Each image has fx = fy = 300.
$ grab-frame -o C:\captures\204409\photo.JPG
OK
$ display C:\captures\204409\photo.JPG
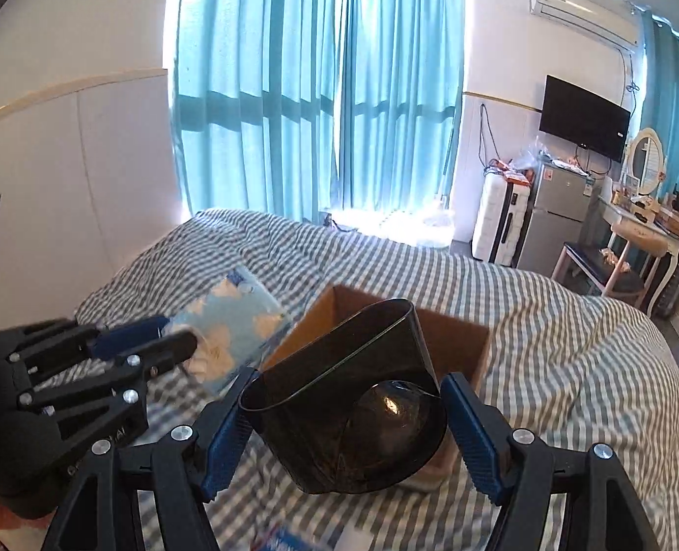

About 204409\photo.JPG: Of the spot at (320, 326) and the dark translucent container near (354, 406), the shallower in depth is the dark translucent container near (354, 406).
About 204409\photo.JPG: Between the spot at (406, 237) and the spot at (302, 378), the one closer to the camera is the spot at (302, 378).
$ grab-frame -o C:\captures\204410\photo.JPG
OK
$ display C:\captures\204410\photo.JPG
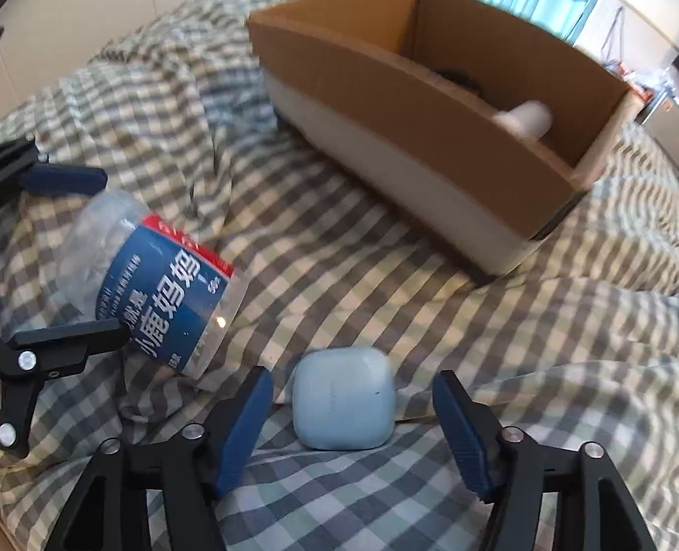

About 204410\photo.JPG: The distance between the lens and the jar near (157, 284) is 10.4 centimetres.
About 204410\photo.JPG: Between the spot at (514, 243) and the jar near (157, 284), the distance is 15.3 centimetres.
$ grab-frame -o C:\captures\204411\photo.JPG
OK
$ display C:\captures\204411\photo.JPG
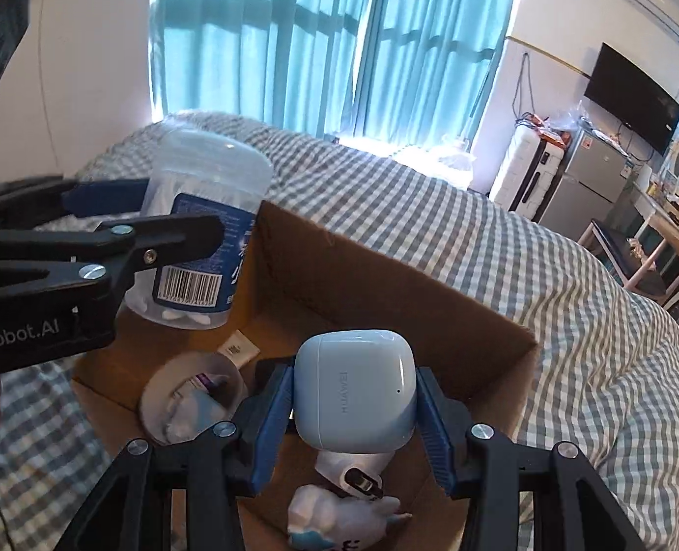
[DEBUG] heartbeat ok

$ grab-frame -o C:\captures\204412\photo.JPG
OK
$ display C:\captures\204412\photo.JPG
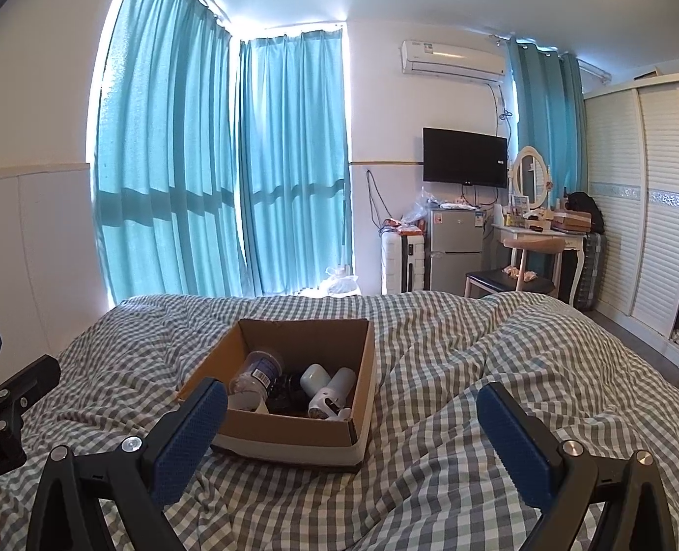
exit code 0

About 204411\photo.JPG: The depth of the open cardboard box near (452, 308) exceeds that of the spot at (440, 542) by 7.9 centimetres.
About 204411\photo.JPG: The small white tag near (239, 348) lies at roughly 24.9 centimetres from the camera.
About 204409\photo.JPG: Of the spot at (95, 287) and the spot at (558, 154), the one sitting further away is the spot at (558, 154).
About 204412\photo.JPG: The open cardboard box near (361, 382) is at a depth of 31.8 centimetres.
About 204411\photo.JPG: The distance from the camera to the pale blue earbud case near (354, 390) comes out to 10.2 centimetres.
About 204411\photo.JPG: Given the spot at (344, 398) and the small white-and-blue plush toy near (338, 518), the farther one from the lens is the small white-and-blue plush toy near (338, 518).
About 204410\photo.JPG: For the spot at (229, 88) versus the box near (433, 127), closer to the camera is the box near (433, 127).
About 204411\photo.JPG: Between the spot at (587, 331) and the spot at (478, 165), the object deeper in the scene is the spot at (478, 165).
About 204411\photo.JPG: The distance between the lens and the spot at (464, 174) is 141.6 centimetres.
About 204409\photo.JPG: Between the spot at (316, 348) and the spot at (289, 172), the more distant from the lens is the spot at (289, 172).
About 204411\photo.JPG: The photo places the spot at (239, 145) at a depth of 11.8 centimetres.
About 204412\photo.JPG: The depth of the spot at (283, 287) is 262.4 centimetres.
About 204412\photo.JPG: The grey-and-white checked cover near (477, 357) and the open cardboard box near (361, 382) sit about 25.4 centimetres from each other.
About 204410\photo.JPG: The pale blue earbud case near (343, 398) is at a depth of 12.2 centimetres.
